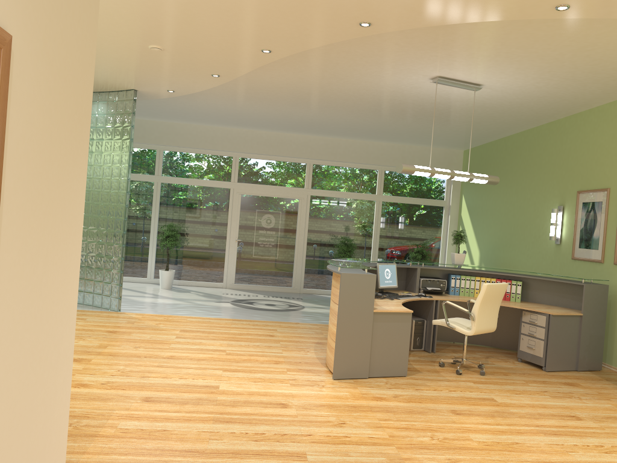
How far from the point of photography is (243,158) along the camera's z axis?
11.8 meters

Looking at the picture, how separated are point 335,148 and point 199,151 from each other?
9.77 ft

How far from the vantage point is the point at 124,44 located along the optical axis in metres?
5.88

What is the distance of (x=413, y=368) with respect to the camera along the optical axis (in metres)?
6.05

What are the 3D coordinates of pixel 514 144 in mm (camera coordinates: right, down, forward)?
(3781, -1600, 9817)

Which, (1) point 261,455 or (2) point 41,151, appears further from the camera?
(1) point 261,455

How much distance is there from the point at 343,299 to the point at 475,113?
461 cm

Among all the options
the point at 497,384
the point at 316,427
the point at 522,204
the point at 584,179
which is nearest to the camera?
the point at 316,427

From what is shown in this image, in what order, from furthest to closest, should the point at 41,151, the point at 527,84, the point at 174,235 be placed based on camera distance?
the point at 174,235, the point at 527,84, the point at 41,151

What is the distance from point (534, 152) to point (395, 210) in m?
3.72

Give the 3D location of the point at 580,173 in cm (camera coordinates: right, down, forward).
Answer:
(394, -84, 775)

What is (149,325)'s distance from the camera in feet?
23.8

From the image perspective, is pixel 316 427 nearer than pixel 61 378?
No

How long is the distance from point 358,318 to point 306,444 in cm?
188

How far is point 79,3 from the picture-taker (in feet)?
8.62

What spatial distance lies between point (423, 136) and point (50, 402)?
9343 mm

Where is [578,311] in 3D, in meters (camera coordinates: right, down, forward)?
(3.40, 1.01, 6.74)

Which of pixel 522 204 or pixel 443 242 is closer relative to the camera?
pixel 522 204

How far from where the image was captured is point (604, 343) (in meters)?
6.95

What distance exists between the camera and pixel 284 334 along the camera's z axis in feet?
24.1

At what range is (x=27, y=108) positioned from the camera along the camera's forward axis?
2134 millimetres

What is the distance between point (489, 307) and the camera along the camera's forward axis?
19.6 feet

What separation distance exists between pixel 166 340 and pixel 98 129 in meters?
3.83
